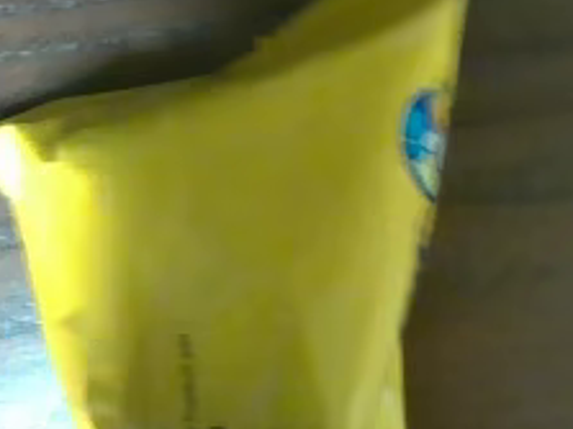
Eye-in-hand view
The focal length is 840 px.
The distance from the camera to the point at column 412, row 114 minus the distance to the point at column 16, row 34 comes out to -2.2cm.
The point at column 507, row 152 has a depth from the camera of 11.0cm.
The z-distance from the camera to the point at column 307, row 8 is 10.9cm.
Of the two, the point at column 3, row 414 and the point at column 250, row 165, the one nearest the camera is the point at column 250, row 165.
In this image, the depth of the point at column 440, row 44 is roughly 9.6cm.
